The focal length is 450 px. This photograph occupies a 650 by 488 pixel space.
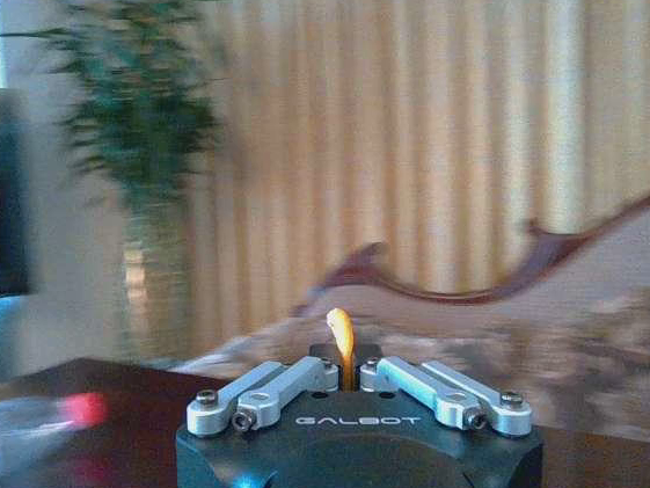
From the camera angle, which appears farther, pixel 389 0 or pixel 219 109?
pixel 219 109

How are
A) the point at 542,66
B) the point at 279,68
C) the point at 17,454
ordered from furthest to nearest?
the point at 279,68 > the point at 542,66 > the point at 17,454

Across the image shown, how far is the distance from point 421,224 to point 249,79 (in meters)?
1.240

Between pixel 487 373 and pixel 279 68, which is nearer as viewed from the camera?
pixel 487 373

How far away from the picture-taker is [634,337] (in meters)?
1.149

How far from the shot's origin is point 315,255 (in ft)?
8.015

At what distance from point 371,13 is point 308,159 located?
768 mm

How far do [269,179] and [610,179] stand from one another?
1614 millimetres

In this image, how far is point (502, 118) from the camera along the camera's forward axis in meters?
1.978

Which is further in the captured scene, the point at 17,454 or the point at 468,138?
the point at 468,138

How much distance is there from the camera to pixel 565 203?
6.135 ft

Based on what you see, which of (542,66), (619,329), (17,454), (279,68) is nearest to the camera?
(17,454)

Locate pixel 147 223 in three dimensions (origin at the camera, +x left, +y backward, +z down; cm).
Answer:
(78.5, -200.0, -9.3)

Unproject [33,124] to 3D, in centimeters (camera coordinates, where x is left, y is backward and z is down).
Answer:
(153.4, -235.4, -62.8)

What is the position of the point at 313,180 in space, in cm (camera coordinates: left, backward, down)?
(6.1, -240.4, -33.7)

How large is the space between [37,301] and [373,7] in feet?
7.521

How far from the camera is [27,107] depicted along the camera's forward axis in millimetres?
2323

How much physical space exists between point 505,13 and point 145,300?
2.056 m

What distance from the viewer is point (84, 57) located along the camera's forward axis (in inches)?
73.35

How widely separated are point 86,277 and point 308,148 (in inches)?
59.40

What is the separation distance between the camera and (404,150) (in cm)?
217.8

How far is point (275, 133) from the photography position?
2471 millimetres

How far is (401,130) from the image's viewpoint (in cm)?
217.8
